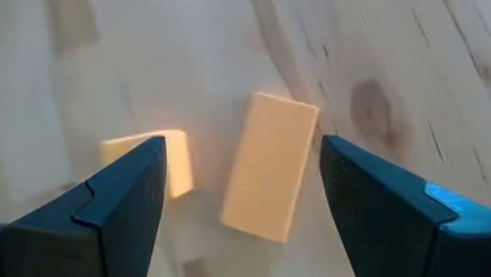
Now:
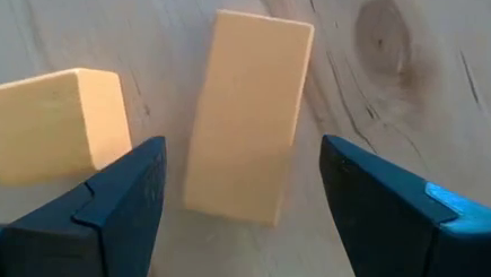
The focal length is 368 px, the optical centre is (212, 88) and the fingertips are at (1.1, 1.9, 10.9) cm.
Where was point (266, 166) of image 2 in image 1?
[282, 200]
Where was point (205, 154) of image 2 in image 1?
[240, 189]
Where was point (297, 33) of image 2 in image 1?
[306, 112]
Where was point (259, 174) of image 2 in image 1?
[278, 205]
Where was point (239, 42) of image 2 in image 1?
[267, 118]
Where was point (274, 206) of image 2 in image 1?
[285, 222]
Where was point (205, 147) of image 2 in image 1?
[241, 185]
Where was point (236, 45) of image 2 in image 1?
[265, 120]
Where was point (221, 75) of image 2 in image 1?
[255, 140]
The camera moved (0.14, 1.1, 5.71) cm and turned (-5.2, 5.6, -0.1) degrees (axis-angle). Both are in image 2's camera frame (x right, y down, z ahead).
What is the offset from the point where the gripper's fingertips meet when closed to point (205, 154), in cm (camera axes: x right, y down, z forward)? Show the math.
In image 1: (240, 189)
Lens distortion: small
Without the rotation = (240, 189) rotated by (5.2, -5.6, 0.1) degrees = (204, 154)
Disparity in x = 204 - 205 = -1 px, too small to triangulate
Depth: about 10.1 cm
Right of the camera = (x - centre x) * depth / focal length = (205 - 212) * 10.1 / 368 = -0.2 cm
Down from the camera = (y - centre y) * depth / focal length = (154 - 88) * 10.1 / 368 = 1.8 cm
From the fingertips = (right, down, depth) - fingertips = (-0.2, 1.8, 10.1) - (1.1, 1.9, 10.9) = (-1.3, -0.1, -0.8) cm
Between the fingers? yes
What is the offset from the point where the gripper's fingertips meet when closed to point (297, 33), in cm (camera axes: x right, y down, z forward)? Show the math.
In image 1: (306, 112)
Lens distortion: small
Without the rotation = (306, 112) rotated by (5.2, -5.6, 0.1) degrees = (268, 79)
Disparity in y = 79 - 33 = 46 px
Pixels from centre = 79 - 88 = -9 px
Depth = (focal length * move down - pixels from centre * move ahead) / disparity = (368 * 1.1 - (-9) * 5.71) / 46 = (404.8 - (-51.39)) / 46 = 456.19 / 46 = 9.9 cm
Right of the camera = (x - centre x) * depth / focal length = (297 - 212) * 9.9 / 368 = 2.3 cm
Down from the camera = (y - centre y) * depth / focal length = (33 - 88) * 9.9 / 368 = -1.5 cm
From the fingertips = (right, down, depth) - fingertips = (2.3, -1.5, 9.9) - (1.1, 1.9, 10.9) = (1.2, -3.4, -1.0) cm
Between the fingers? no
